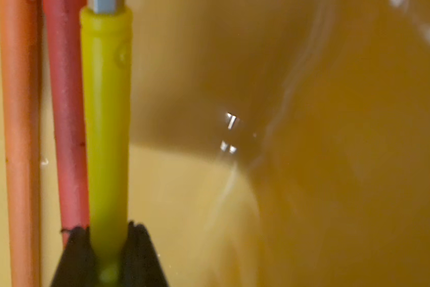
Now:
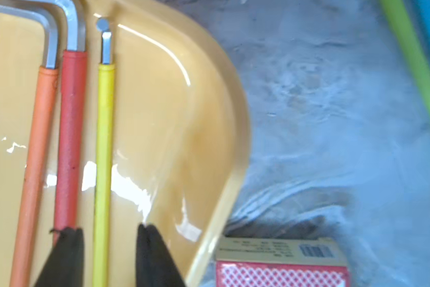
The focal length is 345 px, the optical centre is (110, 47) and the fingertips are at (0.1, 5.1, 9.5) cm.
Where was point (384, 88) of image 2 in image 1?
out of view
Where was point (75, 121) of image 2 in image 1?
[74, 67]
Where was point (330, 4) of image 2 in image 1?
out of view
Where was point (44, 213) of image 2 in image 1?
[47, 200]
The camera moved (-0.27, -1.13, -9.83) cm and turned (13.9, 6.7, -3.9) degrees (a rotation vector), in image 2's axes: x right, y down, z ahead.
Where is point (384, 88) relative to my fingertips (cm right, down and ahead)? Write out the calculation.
Match in image 1: out of view, so can't triangulate
Depth by eye ≈ 17.8 cm
Right of the camera = (x - centre x) × depth / focal length = (384 - 110) × 17.8 / 345 = 14.1 cm
Down from the camera = (y - centre y) × depth / focal length = (88 - 47) × 17.8 / 345 = 2.1 cm
Offset = (right, down, depth) - fingertips = (14.1, 2.1, 17.8) - (0.1, 5.1, 9.5) = (14.0, -3.0, 8.3) cm
Is that point where the fingertips would close? no
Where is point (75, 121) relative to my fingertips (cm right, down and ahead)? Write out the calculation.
Match in image 1: (74, 67)
Lens distortion: small
Corrected for the turn = (74, 67) rotated by (-13.9, -6.7, 3.9) degrees = (25, 151)
Shift in x = 25 - 75 = -50 px
Pixels from centre = 25 - 110 = -85 px
Depth = (focal length × move right - pixels from centre × move ahead) / shift = (345 × (-0.27) - (-85) × (-9.83)) / (-50) = (-93.15 - 835.55) / (-50) = -928.7 / (-50) = 18.6 cm
Right of the camera ≈ -1.9 cm
Down from the camera ≈ 3.7 cm
Offset = (right, down, depth) - fingertips = (-1.9, 3.7, 18.6) - (0.1, 5.1, 9.5) = (-2.0, -1.4, 9.1) cm
Is that point where the fingertips would close? no
